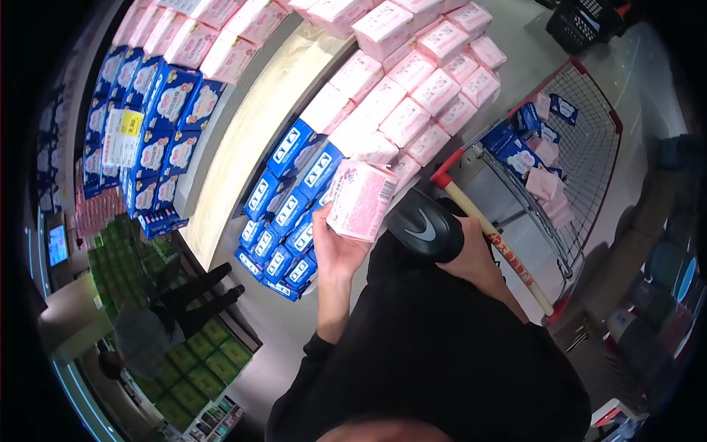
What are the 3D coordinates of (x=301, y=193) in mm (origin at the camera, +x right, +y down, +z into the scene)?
(-172, -88, 538)

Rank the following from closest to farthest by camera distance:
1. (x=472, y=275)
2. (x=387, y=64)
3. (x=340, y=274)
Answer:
(x=472, y=275), (x=340, y=274), (x=387, y=64)

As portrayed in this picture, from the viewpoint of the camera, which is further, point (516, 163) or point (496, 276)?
point (516, 163)

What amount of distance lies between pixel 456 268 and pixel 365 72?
40.7 centimetres

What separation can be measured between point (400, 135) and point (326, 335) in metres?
0.419

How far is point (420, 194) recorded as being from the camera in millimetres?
278

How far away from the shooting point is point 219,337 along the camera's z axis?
189.6 centimetres

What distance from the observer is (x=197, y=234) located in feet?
1.867

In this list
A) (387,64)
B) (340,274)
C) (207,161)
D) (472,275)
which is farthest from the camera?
(207,161)

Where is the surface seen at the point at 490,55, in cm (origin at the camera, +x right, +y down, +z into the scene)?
(28.9, -41.6, 36.4)

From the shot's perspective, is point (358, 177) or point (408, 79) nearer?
point (358, 177)

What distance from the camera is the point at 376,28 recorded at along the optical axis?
0.916 feet

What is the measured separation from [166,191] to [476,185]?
140.8 centimetres

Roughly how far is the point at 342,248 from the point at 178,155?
0.480 metres

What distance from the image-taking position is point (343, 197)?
0.998 ft

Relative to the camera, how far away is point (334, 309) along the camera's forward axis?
0.345m

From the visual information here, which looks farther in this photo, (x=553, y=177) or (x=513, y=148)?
(x=513, y=148)

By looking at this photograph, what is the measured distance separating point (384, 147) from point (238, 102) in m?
0.374

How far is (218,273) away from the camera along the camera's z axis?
80.30 inches

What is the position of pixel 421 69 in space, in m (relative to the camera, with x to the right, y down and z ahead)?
(0.111, -0.347, 0.393)

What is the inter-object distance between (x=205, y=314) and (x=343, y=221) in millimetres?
2605

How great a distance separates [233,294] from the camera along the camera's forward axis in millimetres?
2059

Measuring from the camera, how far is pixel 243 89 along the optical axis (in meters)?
0.389
